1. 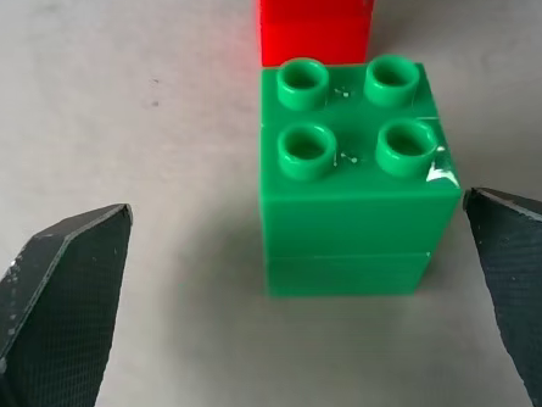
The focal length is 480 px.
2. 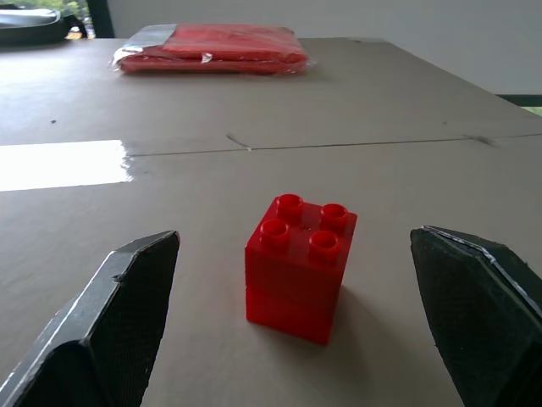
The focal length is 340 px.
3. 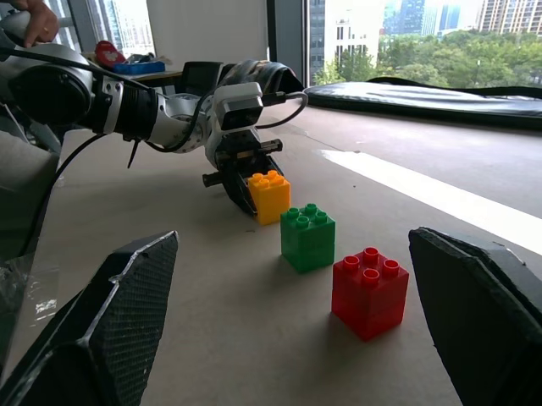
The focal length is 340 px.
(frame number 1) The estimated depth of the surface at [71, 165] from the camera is 14.6 cm.
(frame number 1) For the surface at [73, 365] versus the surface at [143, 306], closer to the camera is the surface at [73, 365].
